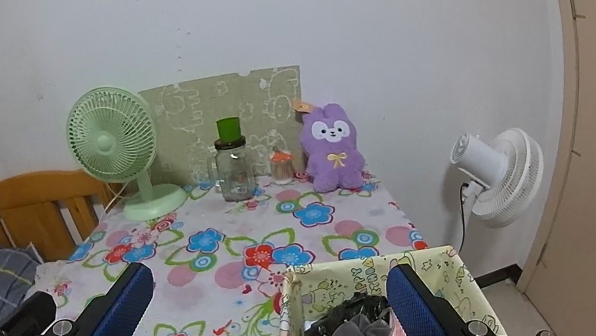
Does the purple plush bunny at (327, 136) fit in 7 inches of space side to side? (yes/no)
Yes
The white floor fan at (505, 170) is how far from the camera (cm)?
57.5 centimetres
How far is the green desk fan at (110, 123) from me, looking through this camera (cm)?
50.8 centimetres
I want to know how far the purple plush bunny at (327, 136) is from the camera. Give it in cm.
65.4 centimetres
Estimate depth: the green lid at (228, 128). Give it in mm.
618 millimetres
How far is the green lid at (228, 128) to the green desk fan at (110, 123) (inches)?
9.9 inches
